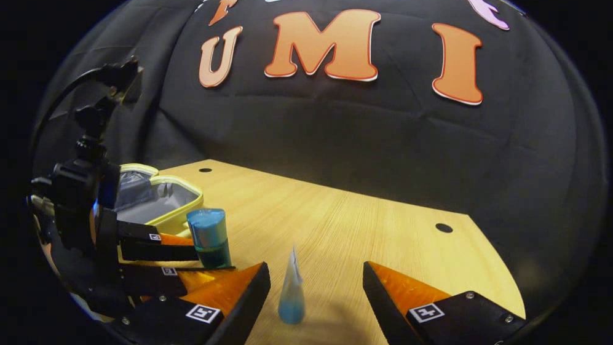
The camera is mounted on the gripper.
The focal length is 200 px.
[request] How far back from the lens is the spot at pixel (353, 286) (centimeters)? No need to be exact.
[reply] 25 centimeters.
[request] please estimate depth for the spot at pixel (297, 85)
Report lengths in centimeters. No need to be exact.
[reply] 55 centimeters.
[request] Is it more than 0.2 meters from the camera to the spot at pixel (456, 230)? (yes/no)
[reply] Yes.
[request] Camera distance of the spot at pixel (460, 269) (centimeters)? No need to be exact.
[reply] 26 centimeters.
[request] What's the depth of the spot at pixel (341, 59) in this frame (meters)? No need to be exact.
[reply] 0.47 meters.
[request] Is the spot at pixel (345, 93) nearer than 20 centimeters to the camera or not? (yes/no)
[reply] No.
